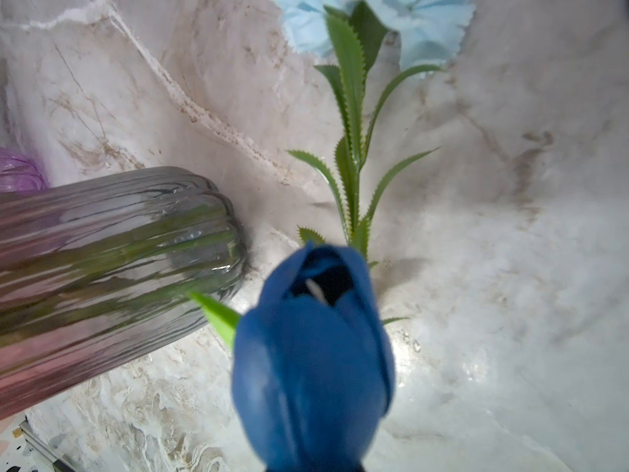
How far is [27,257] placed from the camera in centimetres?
10.5

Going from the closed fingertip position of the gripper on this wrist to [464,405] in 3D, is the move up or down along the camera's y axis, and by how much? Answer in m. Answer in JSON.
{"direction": "down", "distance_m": 0.034}

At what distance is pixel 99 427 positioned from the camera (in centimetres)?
40.9

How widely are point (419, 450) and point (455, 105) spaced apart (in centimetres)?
17.9

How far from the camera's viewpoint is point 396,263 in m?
0.140

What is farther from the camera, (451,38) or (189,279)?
(189,279)

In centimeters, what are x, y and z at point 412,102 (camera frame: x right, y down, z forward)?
(4.4, -5.7, 12.0)

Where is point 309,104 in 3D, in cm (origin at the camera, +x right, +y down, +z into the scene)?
(-0.3, -6.6, 14.2)

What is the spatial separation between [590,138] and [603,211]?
2.6 cm

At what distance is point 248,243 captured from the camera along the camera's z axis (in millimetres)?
184

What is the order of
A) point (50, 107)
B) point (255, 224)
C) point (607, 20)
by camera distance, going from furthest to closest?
point (50, 107)
point (255, 224)
point (607, 20)

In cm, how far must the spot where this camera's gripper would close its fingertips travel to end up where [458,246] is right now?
8.6

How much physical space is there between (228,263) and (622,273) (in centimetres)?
18.2

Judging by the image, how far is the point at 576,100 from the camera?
96 mm

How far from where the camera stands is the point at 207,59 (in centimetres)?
16.4

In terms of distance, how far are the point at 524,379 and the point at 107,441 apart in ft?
1.823

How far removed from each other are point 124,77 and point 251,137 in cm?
12.8

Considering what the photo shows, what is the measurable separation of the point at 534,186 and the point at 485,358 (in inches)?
3.11

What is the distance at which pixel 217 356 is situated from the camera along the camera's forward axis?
23.0cm

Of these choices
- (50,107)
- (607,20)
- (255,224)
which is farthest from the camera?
(50,107)

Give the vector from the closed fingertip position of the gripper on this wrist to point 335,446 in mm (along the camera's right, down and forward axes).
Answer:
(3, -15, -48)

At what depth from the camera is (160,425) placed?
31.1 cm

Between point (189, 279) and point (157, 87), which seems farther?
point (157, 87)

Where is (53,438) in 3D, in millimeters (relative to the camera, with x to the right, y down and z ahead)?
(-546, 395, 555)

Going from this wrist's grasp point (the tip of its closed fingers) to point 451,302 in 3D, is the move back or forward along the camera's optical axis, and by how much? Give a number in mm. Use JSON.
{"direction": "forward", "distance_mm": 37}

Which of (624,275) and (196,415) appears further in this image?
(196,415)

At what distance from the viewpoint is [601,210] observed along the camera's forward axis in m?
0.100
